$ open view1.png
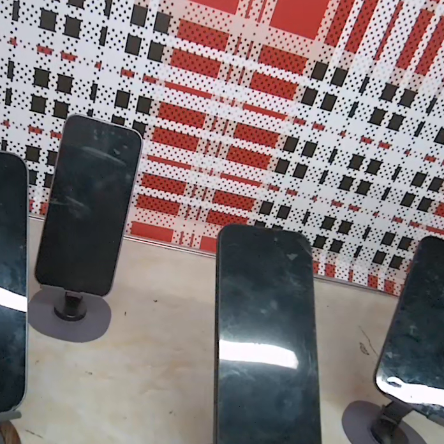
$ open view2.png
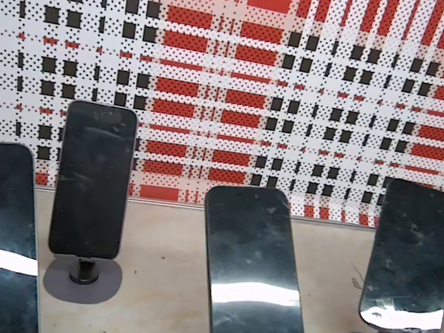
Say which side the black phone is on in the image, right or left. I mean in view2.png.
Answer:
Left.
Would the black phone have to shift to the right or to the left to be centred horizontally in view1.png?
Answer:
Right.
